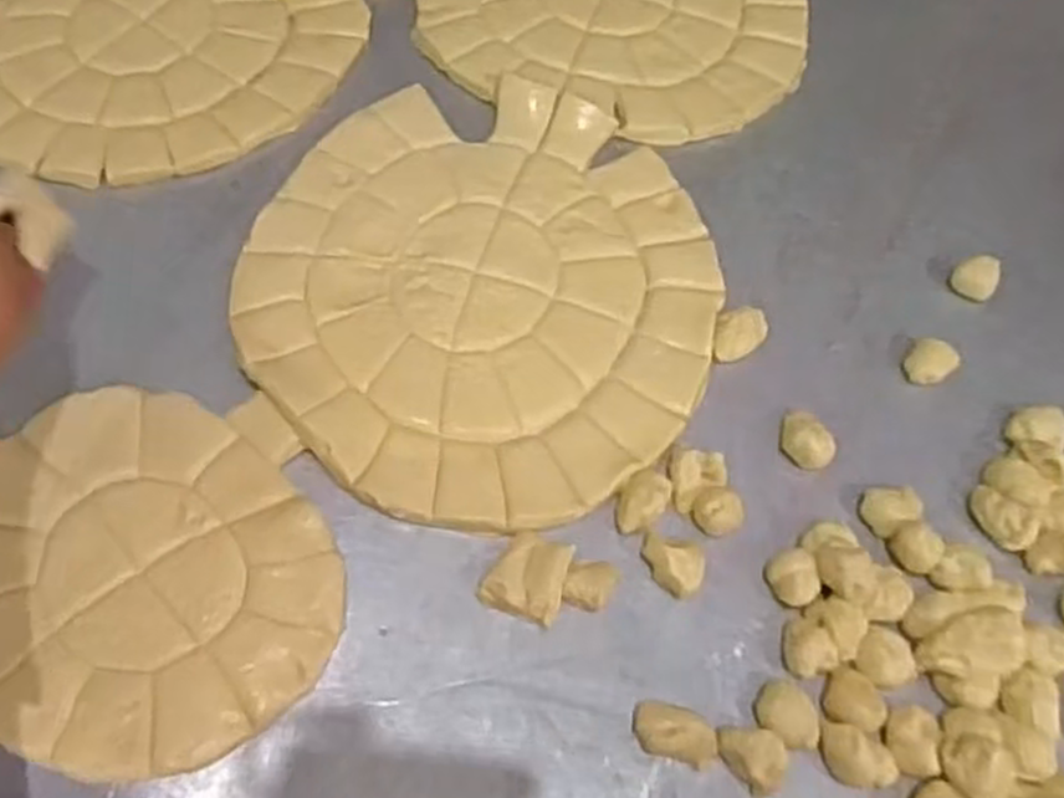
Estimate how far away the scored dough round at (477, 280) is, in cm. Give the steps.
Edges: (229, 299), (726, 299)
Real size ≈ 32.3 cm
Size in the image = 726 − 229 = 497 px
Focal length ≈ 990 px
Depth = focal length × real size / size in the image = 990 × 32.3 / 497 = 64.3 cm
